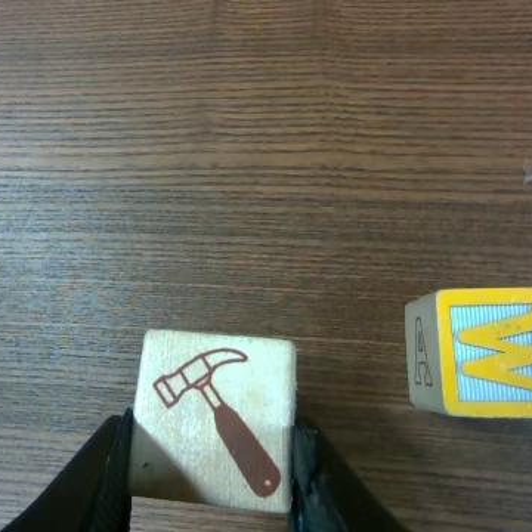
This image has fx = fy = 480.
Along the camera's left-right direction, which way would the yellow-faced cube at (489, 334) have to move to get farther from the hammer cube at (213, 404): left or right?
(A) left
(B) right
(B)
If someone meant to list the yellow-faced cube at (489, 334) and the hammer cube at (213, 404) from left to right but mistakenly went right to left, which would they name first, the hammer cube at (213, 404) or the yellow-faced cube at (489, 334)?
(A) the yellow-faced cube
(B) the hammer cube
(A)
